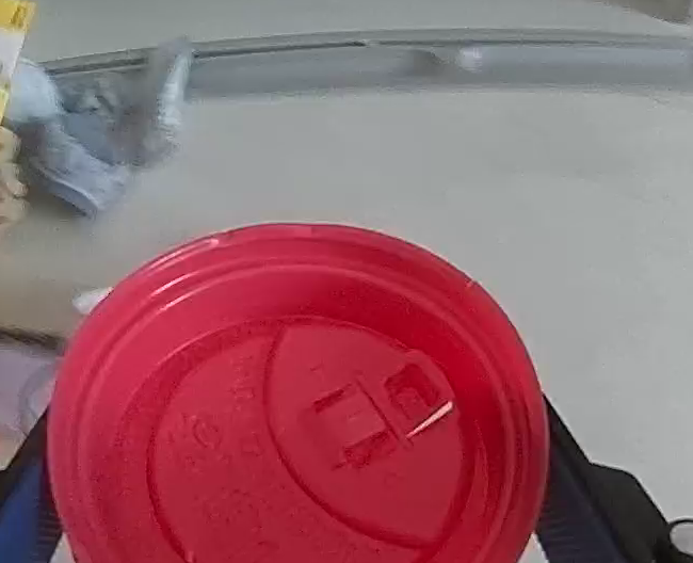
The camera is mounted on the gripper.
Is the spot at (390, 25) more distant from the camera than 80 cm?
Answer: No
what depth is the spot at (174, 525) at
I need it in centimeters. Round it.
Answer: Its depth is about 10 cm.
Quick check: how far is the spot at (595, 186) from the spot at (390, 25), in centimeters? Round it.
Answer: 16 cm or so.
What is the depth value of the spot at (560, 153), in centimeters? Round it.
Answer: It's roughly 29 cm from the lens.
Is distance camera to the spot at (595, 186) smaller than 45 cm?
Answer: Yes
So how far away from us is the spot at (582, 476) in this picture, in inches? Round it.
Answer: 4 in or so.
